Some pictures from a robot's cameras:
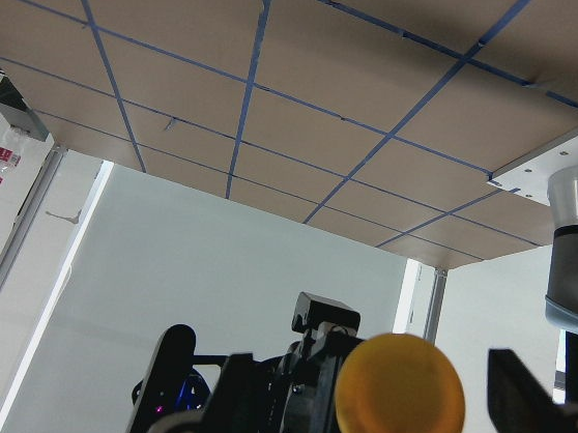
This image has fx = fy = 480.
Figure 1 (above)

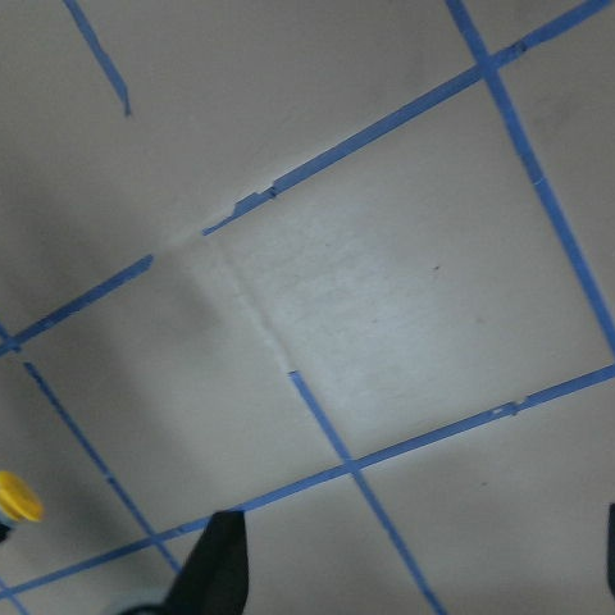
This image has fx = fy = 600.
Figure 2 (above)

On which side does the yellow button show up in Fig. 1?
right
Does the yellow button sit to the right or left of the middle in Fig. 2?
left
